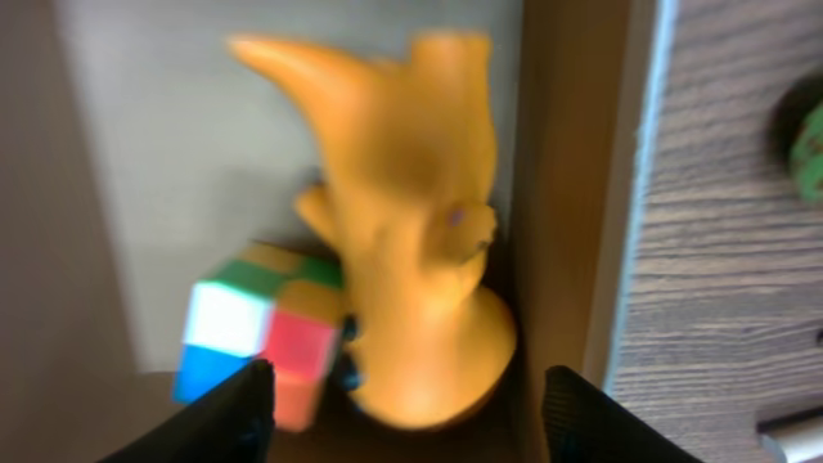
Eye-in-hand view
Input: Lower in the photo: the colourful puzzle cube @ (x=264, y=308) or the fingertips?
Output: The fingertips.
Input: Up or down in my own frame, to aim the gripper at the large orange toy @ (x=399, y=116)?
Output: Up.
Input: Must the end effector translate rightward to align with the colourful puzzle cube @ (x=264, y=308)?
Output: No.
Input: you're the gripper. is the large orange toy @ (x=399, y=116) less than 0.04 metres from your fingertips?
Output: No.
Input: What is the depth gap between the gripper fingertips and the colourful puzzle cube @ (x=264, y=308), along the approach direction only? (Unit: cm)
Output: 4.9 centimetres.
